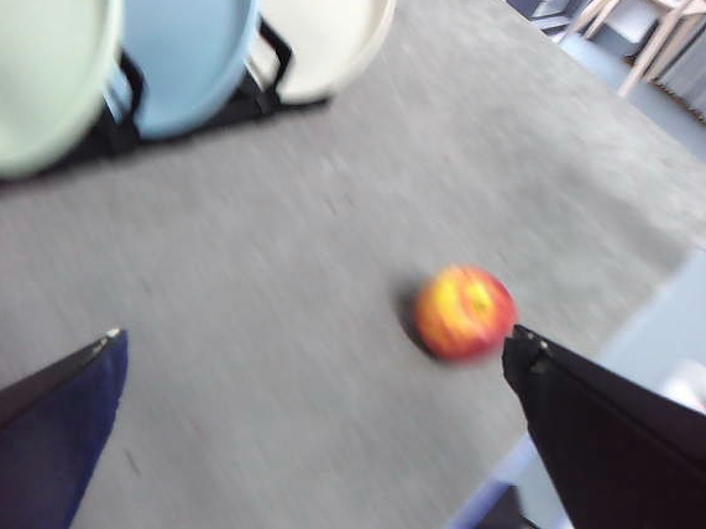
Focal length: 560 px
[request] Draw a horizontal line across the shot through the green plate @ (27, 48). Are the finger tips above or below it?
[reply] below
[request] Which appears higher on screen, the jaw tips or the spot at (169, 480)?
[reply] the jaw tips
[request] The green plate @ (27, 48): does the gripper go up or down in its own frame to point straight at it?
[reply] up
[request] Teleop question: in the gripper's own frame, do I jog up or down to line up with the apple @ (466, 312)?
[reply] down
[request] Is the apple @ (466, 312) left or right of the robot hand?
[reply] right
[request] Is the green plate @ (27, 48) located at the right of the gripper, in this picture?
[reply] nope
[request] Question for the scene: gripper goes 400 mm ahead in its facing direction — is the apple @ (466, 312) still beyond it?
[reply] nope
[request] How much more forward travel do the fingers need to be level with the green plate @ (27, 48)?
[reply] 325 mm
